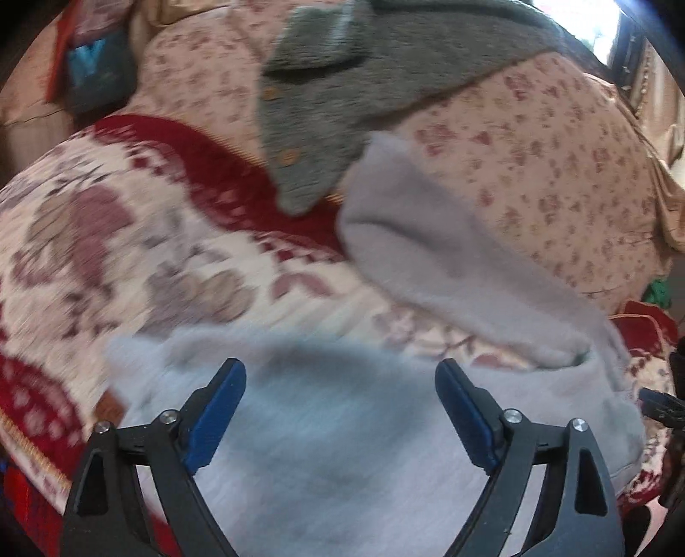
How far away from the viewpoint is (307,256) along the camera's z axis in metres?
0.349

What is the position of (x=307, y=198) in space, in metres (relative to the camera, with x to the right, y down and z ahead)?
(-0.049, -0.129, 0.368)

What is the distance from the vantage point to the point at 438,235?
34.2 cm

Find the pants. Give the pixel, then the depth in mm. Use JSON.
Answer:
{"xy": [326, 455], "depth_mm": 145}

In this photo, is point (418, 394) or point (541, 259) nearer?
point (418, 394)

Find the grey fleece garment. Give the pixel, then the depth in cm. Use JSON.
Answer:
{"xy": [342, 85], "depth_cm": 30.5}

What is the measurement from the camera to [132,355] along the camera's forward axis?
6.07 inches

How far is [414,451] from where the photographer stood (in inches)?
6.34

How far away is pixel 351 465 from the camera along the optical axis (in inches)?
5.69

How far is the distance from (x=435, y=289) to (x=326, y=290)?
0.142 meters

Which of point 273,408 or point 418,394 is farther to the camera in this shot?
point 418,394

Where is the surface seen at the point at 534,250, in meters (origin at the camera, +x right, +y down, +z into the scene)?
(0.362, -0.068, 0.390)

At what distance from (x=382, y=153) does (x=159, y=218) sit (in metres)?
0.295

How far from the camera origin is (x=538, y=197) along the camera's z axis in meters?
0.365

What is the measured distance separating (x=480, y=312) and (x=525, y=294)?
142mm

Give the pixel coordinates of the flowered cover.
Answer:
(557,172)

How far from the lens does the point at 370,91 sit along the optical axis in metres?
0.301

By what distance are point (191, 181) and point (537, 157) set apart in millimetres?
597

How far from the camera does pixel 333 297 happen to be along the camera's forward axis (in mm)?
296

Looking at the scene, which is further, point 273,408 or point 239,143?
point 239,143
